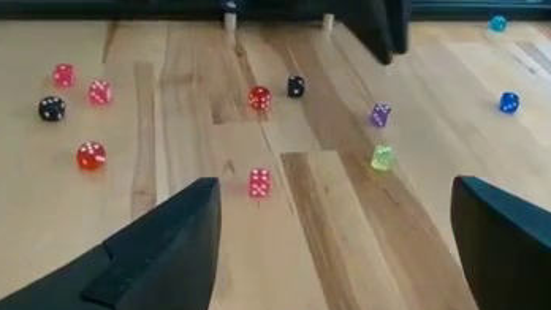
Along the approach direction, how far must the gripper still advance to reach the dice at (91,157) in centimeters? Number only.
20.6
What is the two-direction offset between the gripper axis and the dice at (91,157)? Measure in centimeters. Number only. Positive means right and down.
(-14.5, 9.3)
